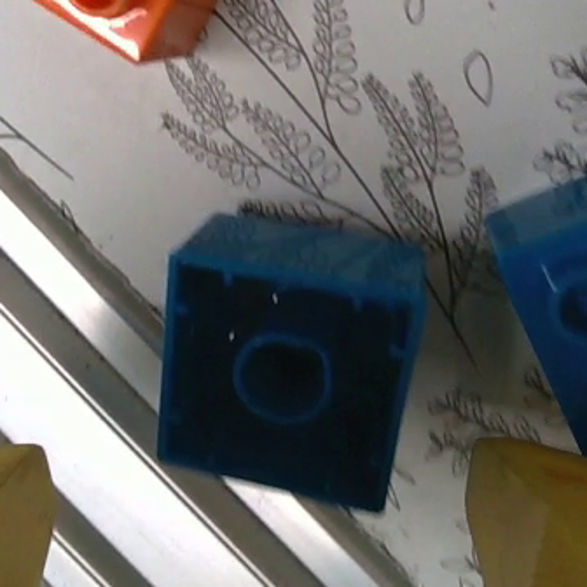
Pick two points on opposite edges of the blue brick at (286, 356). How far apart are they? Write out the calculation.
Actual span ≈ 3.1 cm
Opposite edges: (166, 333), (409, 381)
Span in the image = √((409 − 166)² + (381 − 333)²) = 248 px
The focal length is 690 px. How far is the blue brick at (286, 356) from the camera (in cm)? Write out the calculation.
Depth = focal length × actual span / span in the image = 690 × 3.1 / 248 = 8.6 cm
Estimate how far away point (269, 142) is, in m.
0.103
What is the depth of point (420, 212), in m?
0.100
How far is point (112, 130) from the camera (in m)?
0.108
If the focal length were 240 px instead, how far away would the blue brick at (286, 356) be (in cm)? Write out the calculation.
Depth = focal length × actual span / span in the image = 240 × 3.1 / 248 = 3.0 cm
